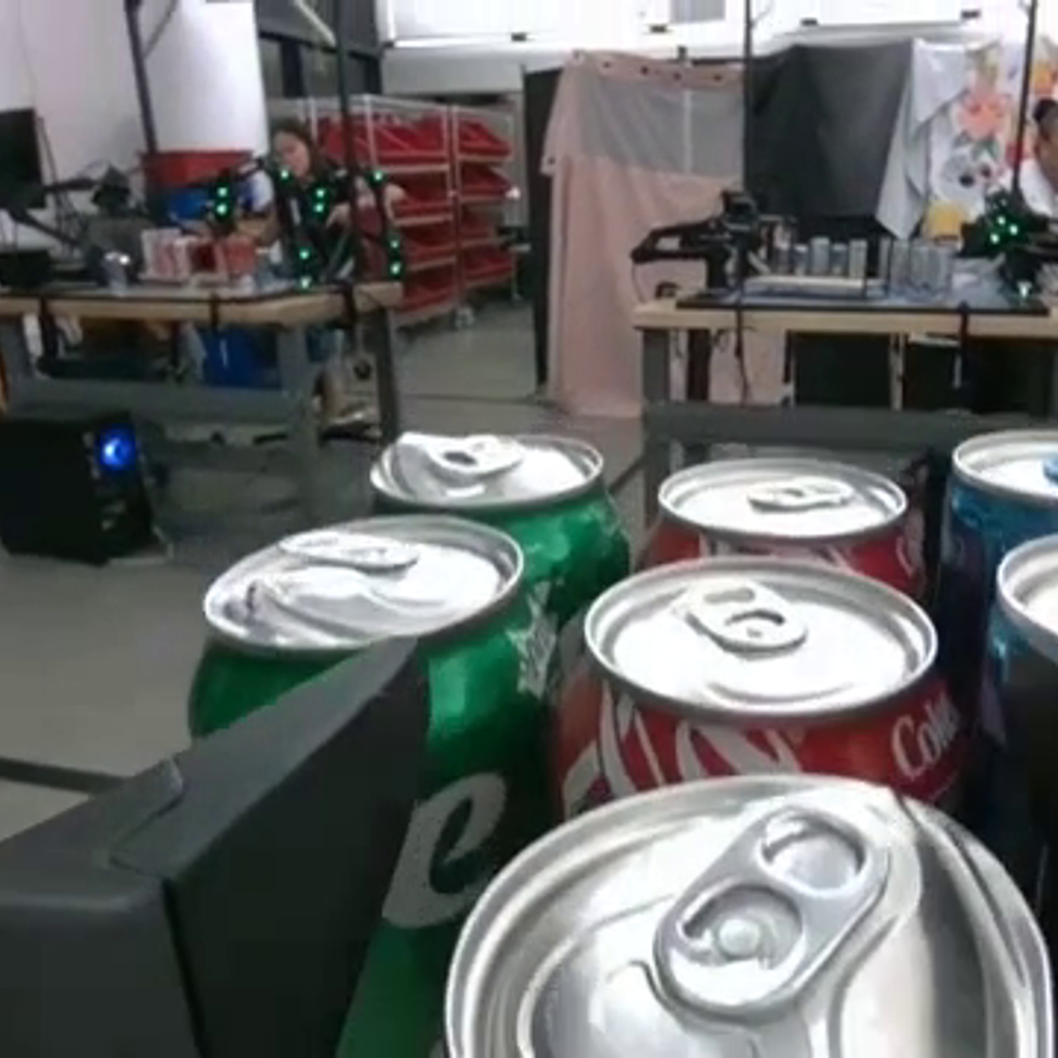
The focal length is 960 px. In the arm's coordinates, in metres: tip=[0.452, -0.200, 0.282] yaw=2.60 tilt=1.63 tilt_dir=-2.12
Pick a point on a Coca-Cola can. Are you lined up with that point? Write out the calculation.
Coca-Cola can: pixel (759, 662)
Spot straight below the gripper: (740, 754)
Error right in the picture ≈ 0.005 m
Error up in the picture ≈ 0.028 m
Picture right, in the arm's axes = (cos(yaw), sin(yaw)) = (cos(2.60), sin(2.60)) = (-0.857, 0.516)
Picture up, in the arm's axes = (-sin(yaw), cos(yaw)) = (-0.516, -0.857)
Move = error right * picture right + error up * picture up = 0.005 * (-0.857, 0.516) + 0.028 * (-0.516, -0.857) = (-0.019, -0.021) m
Goal = tip + move = (0.452, -0.200) + (-0.019, -0.021) = (0.433, -0.221) m
Distance to move = sqrt((-0.019)^2 + (-0.021)^2) = 0.028 m
Lined up (within 0.02 m)? 0.028 >= 0.02, so no
